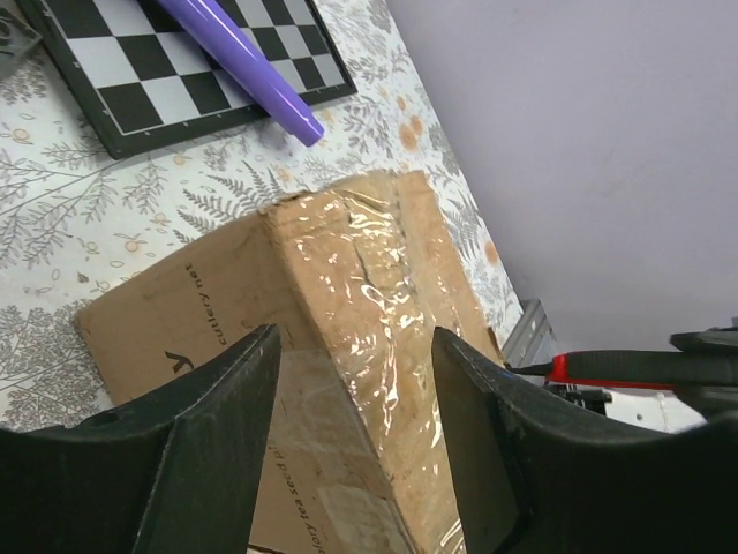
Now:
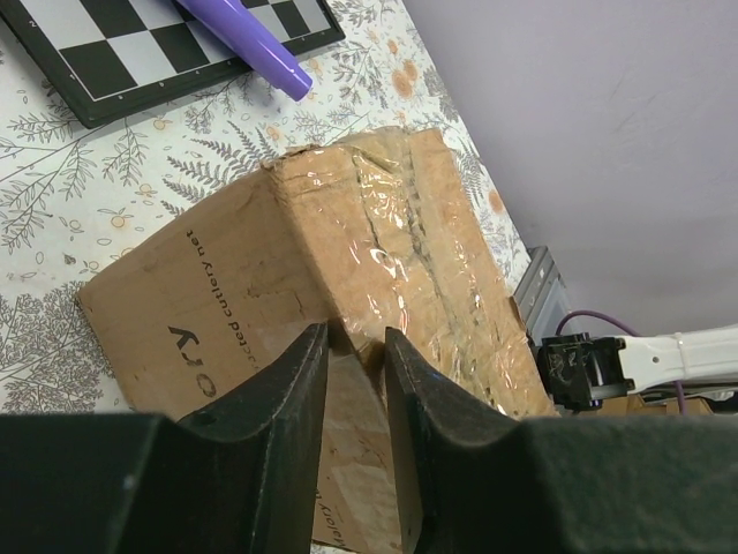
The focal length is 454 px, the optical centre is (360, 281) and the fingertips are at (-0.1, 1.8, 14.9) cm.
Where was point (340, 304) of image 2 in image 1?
[327, 338]
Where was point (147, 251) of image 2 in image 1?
[147, 280]
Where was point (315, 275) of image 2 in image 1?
[304, 311]
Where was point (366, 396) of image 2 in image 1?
[349, 422]
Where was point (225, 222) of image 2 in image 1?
[222, 259]
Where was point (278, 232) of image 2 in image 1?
[271, 271]
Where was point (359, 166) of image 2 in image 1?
[350, 208]
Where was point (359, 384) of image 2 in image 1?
[343, 411]
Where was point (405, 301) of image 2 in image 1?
[392, 333]
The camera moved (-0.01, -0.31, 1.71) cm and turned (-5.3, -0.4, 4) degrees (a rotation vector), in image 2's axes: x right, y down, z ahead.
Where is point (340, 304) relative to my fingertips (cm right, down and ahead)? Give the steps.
Match in image 1: (327, 338)
Lens distortion: small
Without the rotation = (327, 338) rotated by (5.3, 0.4, -4) degrees = (333, 298)
Shift in x = 333 − 340 = -7 px, too small to triangulate
Estimated depth ≈ 14.6 cm
Right of the camera = (x − centre x) × depth / focal length = (340 − 360) × 14.6 / 454 = -0.6 cm
Down from the camera = (y − centre y) × depth / focal length = (304 − 281) × 14.6 / 454 = 0.7 cm
From the fingertips = (right, down, depth) − fingertips = (-0.6, 0.7, 14.6) − (-0.1, 1.8, 14.9) = (-0.5, -1.1, -0.3) cm
Is that point where the fingertips would close? maybe
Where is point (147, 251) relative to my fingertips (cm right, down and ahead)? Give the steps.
Match in image 1: (147, 280)
Lens distortion: too large to triangulate
Estimated depth ≈ 20.3 cm
Right of the camera = (x − centre x) × depth / focal length = (147 − 360) × 20.3 / 454 = -9.5 cm
Down from the camera = (y − centre y) × depth / focal length = (251 − 281) × 20.3 / 454 = -1.3 cm
From the fingertips = (right, down, depth) − fingertips = (-9.5, -1.3, 20.3) − (-0.1, 1.8, 14.9) = (-9.4, -3.1, 5.4) cm
Is that point where the fingertips would close? no
